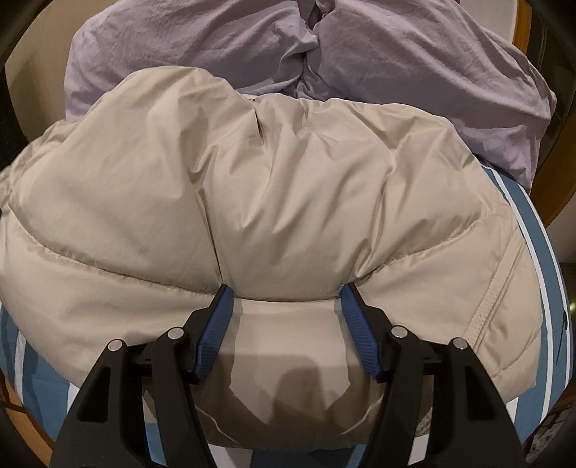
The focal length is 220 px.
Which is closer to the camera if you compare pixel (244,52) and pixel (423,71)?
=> Pixel (423,71) is closer to the camera.
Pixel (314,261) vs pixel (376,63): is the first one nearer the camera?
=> Yes.
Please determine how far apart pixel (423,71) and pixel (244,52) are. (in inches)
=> Looks like 11.1 in.
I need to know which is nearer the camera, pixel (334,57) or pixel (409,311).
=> Going with pixel (409,311).
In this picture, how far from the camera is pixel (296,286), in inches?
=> 4.4 in.
